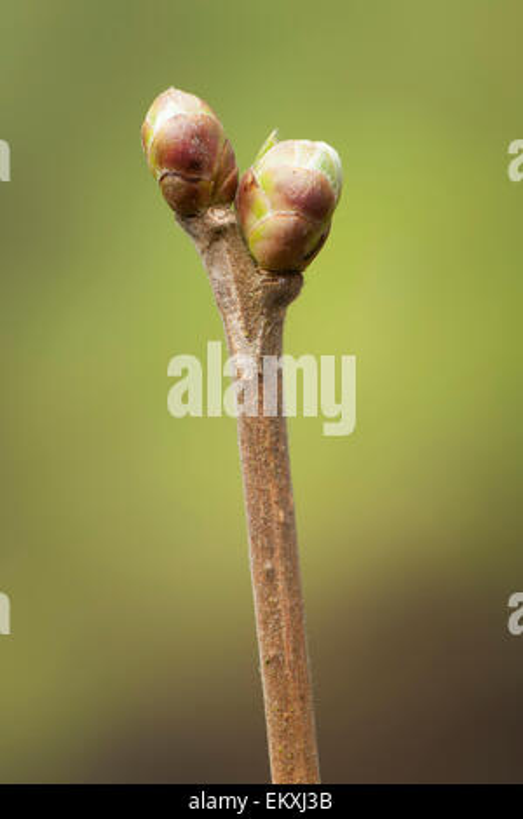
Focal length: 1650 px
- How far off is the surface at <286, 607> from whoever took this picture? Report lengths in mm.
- 131mm.
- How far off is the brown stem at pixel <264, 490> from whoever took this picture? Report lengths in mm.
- 132mm.
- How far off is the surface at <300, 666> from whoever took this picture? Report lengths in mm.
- 132mm.
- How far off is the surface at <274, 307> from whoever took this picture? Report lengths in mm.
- 140mm.
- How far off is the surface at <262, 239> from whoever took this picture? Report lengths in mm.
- 140mm.
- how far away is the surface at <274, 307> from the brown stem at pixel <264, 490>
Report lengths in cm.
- 1.7cm.
